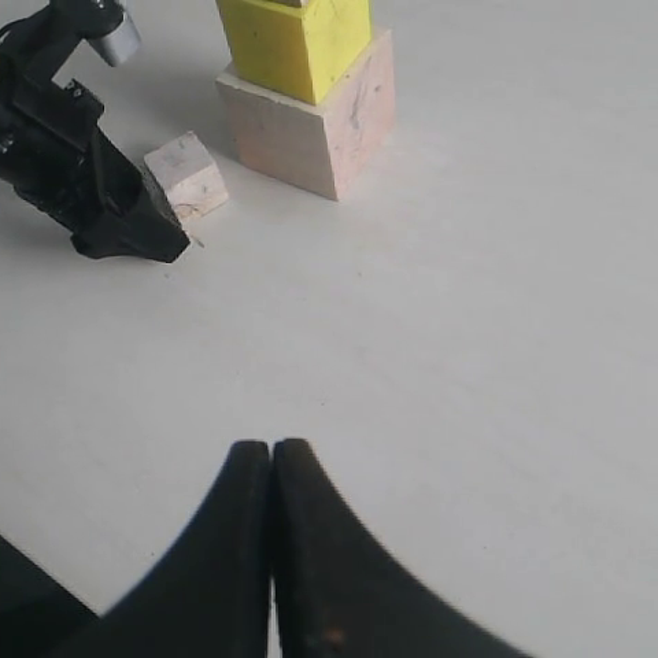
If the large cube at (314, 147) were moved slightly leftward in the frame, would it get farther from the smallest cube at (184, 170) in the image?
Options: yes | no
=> no
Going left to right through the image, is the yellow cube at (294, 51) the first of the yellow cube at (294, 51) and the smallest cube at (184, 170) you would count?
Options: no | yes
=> no
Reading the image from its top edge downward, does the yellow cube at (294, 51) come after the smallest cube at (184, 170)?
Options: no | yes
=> no
